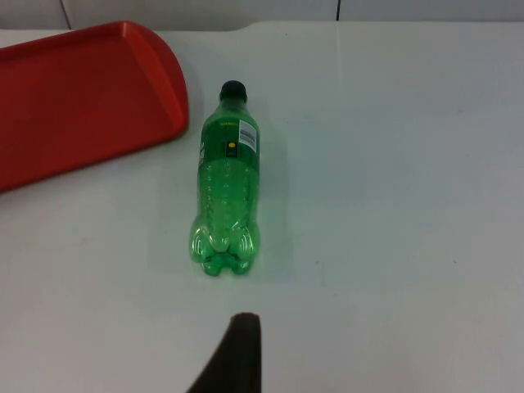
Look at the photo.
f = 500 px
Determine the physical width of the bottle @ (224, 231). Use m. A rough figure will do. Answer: 0.06 m.
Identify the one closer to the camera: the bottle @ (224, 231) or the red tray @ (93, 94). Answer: The bottle.
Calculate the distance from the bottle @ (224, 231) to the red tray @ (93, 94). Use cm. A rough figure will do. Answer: 31 cm.
